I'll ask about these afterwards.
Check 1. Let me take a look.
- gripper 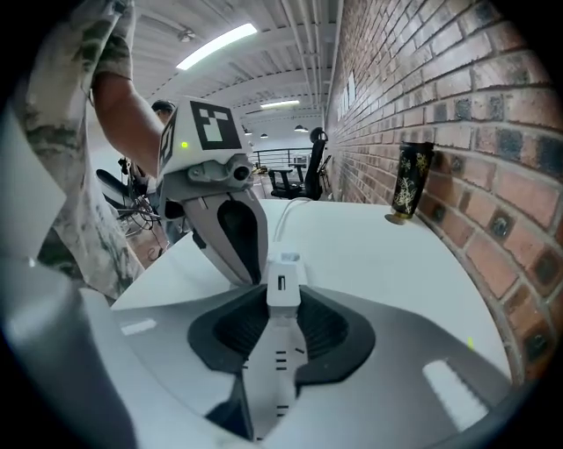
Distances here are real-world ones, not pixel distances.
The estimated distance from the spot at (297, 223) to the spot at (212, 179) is 8 inches.
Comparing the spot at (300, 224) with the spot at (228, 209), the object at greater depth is the spot at (300, 224).
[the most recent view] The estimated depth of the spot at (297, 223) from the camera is 11 inches.
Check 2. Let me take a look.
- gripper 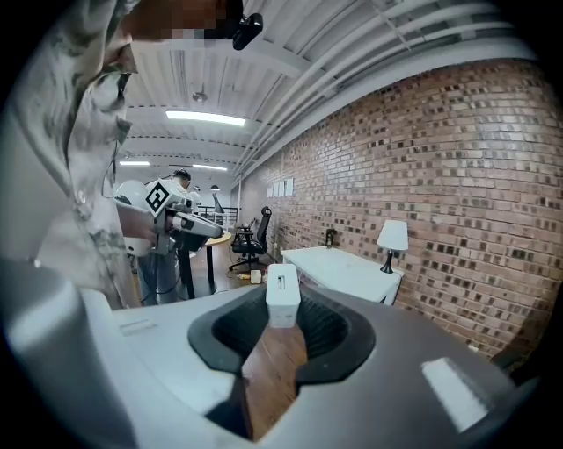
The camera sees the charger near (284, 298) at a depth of 3 inches.
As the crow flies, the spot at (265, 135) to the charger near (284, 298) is 130 inches.
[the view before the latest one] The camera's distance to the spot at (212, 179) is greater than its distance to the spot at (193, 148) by 1 inch.
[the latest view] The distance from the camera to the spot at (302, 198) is 74 inches.
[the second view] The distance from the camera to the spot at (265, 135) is 105 inches.
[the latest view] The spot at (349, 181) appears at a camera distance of 47 inches.
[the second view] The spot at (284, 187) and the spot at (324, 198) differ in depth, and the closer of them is the spot at (324, 198).
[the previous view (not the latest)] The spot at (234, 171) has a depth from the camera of 6 inches.
